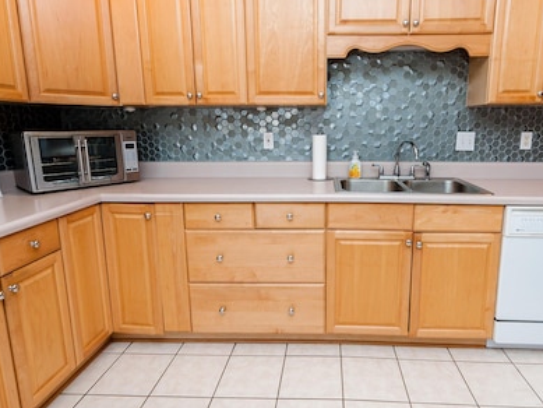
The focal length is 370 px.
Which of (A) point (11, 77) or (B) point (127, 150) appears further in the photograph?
(B) point (127, 150)

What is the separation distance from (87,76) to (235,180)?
0.99 meters

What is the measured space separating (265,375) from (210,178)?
1233mm

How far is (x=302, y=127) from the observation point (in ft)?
7.74

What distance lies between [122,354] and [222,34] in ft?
6.09

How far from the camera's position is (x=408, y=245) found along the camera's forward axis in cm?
186

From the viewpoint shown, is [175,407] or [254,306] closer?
[175,407]

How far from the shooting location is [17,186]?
7.29ft

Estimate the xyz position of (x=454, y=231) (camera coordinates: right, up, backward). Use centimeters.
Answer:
(96, -14, -181)

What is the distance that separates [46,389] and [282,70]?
6.15 ft

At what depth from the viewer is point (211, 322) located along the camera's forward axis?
2.13 meters

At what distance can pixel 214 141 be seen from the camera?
246 centimetres

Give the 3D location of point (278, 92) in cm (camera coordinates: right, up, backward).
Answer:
(5, 64, -209)

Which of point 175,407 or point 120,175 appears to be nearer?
point 175,407

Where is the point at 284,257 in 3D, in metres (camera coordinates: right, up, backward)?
(0.08, -0.29, -2.00)

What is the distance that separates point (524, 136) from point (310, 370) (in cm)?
192

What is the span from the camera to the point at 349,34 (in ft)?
6.32

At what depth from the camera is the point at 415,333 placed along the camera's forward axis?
1.97 metres

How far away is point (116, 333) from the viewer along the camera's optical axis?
227cm

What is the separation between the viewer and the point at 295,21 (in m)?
1.97

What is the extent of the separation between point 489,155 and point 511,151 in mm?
144
